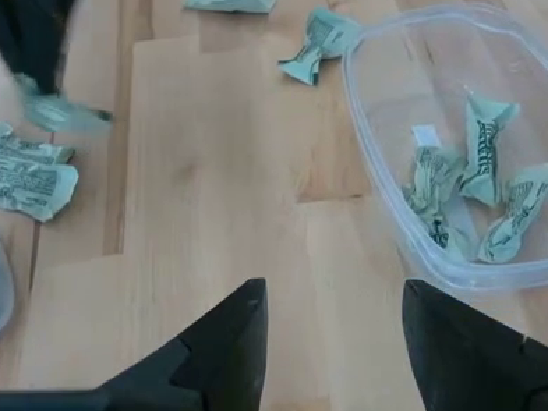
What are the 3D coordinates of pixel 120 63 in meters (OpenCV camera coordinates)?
(-0.097, -0.090, 0.294)

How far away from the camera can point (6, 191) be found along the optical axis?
23.5cm

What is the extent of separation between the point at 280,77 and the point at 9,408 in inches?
10.23

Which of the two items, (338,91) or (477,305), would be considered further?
(338,91)

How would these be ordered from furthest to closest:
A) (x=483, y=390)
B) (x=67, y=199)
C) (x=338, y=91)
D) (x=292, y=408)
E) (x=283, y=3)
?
(x=283, y=3), (x=338, y=91), (x=67, y=199), (x=292, y=408), (x=483, y=390)

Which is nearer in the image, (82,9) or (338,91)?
(338,91)

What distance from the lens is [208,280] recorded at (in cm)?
21.1

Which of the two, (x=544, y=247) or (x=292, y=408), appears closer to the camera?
(x=292, y=408)

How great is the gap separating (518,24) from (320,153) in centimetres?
16.5

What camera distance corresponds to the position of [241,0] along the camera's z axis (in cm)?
31.1

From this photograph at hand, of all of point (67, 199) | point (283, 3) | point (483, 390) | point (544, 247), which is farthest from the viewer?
point (283, 3)

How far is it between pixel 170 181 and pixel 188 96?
0.200 ft

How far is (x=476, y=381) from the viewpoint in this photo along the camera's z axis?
0.07 meters

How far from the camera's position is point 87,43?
306 millimetres

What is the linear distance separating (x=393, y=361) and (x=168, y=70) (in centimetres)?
21.5

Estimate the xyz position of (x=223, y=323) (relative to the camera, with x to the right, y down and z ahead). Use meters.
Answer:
(-0.009, 0.021, 0.079)

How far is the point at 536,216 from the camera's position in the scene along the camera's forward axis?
21.4 cm

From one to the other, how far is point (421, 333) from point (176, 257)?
0.493ft

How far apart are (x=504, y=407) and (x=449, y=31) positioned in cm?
27.7

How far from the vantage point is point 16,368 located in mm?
197

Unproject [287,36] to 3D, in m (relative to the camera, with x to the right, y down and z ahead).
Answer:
(0.009, -0.109, 0.295)

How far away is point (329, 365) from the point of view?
0.612 feet

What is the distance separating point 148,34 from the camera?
1.005 ft
